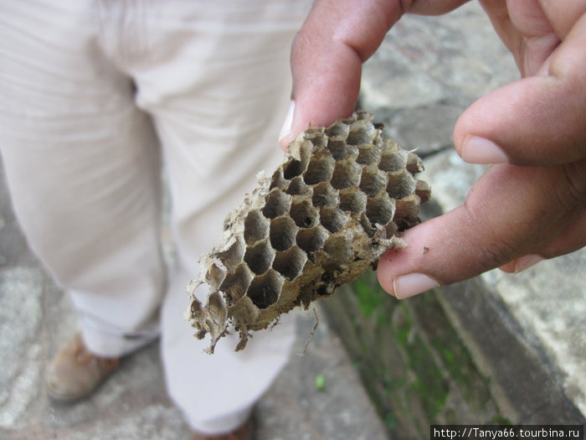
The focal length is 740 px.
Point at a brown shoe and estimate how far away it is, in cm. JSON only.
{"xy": [77, 371], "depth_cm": 160.6}
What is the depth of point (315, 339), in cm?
176.5
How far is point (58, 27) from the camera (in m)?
1.07
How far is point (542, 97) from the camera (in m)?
0.74
